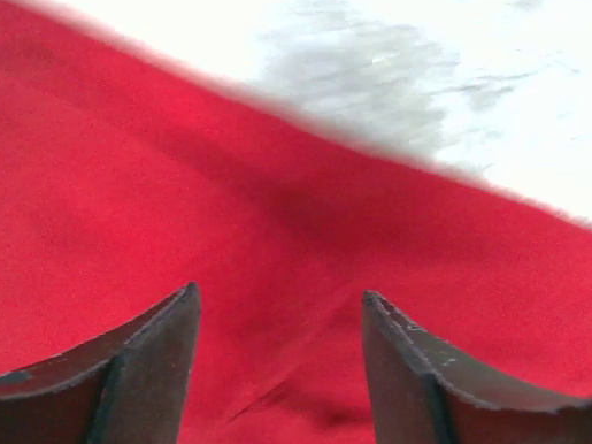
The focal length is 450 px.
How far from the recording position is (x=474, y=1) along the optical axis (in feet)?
0.68

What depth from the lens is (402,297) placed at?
0.24 metres

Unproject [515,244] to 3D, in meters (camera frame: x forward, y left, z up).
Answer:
(0.238, -0.117, -0.012)

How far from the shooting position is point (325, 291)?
23.7 cm

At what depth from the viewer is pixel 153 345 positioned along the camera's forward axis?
3.93 inches

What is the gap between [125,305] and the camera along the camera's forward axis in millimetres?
237

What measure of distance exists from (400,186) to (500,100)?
0.07m

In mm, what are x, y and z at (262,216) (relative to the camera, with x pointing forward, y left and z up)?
(223, 16, 2)

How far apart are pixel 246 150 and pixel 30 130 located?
0.319ft

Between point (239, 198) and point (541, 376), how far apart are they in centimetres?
21.9

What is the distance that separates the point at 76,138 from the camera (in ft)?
0.68

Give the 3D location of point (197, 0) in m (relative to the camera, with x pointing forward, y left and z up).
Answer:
(0.198, 0.043, 0.095)

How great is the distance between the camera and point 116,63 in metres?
0.20

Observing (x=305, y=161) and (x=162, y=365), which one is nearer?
(x=162, y=365)

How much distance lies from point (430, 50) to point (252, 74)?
8.4cm

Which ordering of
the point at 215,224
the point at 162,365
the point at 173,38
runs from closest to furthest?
the point at 162,365
the point at 173,38
the point at 215,224

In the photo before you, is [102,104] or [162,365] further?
[102,104]

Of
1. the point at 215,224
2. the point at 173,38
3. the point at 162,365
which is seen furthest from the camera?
the point at 215,224

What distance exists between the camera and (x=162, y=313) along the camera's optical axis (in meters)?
0.12

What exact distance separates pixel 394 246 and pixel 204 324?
0.360 ft

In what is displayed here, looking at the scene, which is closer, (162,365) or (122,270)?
(162,365)

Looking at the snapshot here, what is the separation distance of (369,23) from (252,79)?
2.31 inches

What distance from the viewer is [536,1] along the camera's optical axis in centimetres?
20.9
